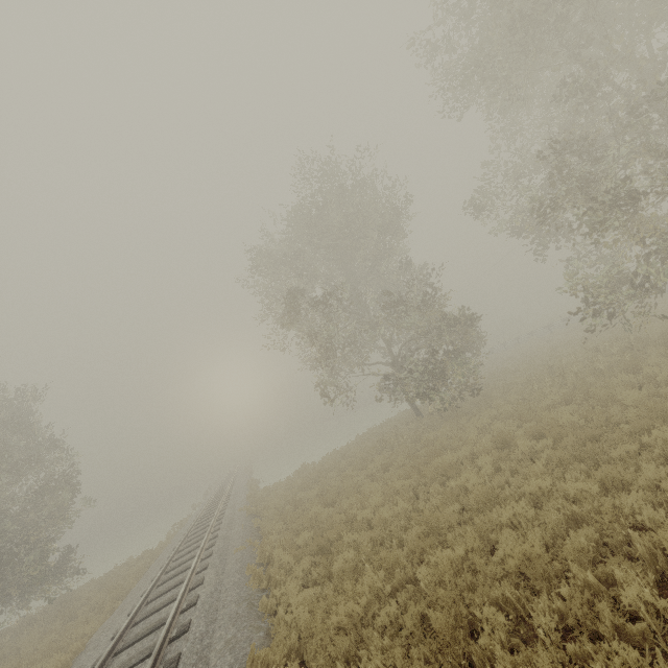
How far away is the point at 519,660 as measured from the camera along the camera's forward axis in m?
3.86

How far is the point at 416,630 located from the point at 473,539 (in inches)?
70.9

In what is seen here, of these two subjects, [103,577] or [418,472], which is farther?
[103,577]

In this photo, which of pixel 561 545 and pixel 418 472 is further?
pixel 418 472

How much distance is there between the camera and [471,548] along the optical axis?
632 cm

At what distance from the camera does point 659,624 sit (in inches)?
148

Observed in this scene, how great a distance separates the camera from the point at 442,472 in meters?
10.4

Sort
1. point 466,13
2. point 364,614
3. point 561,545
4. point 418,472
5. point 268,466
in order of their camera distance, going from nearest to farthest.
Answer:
point 561,545, point 364,614, point 418,472, point 466,13, point 268,466

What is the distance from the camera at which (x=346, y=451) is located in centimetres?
2234

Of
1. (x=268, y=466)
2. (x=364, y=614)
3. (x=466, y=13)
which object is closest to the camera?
(x=364, y=614)

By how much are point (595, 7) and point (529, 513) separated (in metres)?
16.5

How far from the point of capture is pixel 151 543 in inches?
1214

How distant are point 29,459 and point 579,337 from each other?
32501 millimetres

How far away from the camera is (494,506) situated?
7.53 meters

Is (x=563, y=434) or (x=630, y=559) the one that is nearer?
(x=630, y=559)

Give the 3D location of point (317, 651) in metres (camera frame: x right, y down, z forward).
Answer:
(-0.27, 5.21, 5.48)

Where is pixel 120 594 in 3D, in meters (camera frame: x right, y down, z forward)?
(-9.37, 11.43, 14.66)

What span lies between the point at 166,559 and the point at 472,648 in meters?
16.4

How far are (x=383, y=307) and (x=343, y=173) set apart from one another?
9484 mm

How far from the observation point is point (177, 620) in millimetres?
8320

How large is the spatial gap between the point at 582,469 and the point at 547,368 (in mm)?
10569

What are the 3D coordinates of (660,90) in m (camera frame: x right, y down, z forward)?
(10.08, -7.53, 10.32)

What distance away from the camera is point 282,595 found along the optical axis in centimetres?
793
